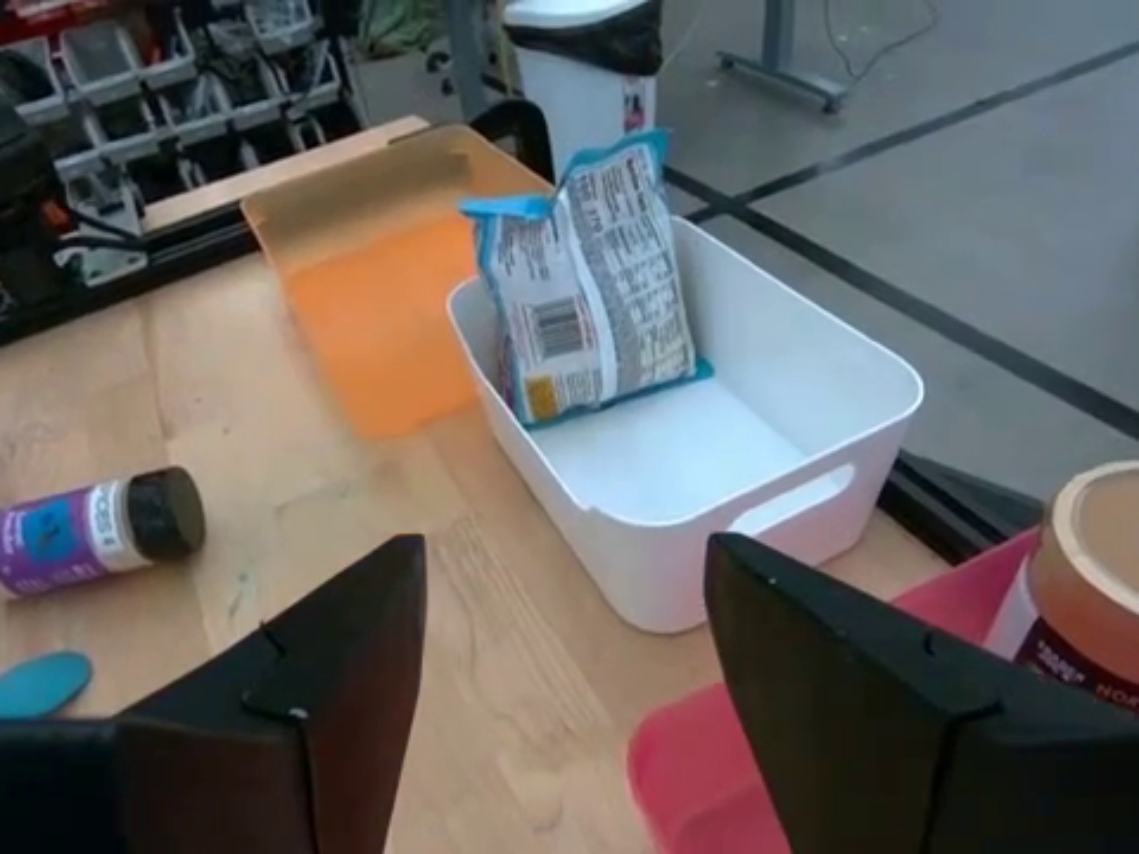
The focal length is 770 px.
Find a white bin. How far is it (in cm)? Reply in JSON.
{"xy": [748, 451], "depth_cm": 38.4}
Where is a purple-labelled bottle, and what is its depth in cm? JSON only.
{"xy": [79, 532], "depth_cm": 36.9}
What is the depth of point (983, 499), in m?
0.327
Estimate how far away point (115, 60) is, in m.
1.927
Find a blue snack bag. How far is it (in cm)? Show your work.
Location: (592, 271)
Endpoints: (562, 172), (616, 398)
Apparent size = √((616 - 562)² + (398 - 172)²) = 232 px
True size ≈ 11.6 cm
Depth = focal length · true size / apparent size = 770 · 11.6 / 232 = 38.5 cm
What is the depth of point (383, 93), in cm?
344.7
